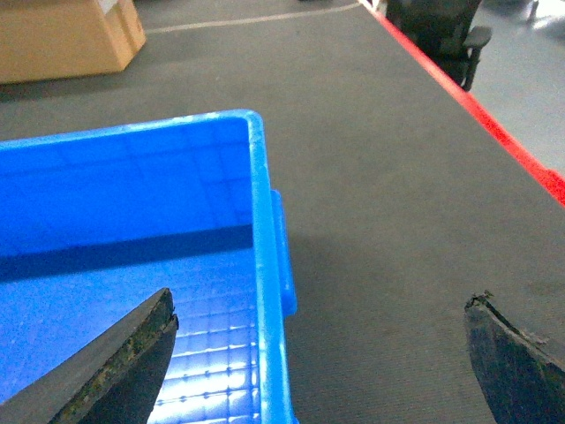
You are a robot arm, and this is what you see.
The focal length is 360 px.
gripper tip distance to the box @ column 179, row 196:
35 centimeters
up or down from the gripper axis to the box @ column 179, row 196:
down
